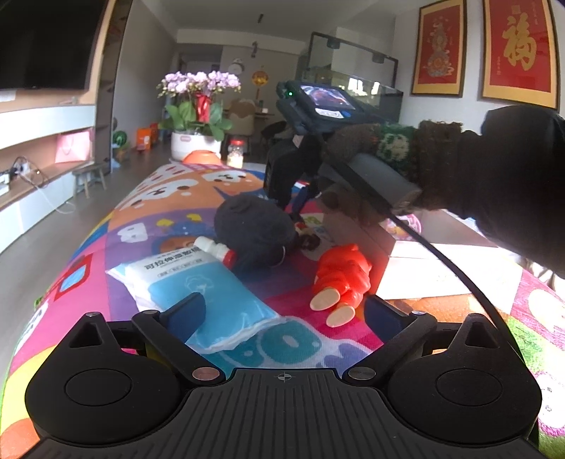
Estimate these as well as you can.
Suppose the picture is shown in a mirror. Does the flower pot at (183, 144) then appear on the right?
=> yes
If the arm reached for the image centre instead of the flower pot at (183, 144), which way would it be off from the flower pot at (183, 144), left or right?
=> right
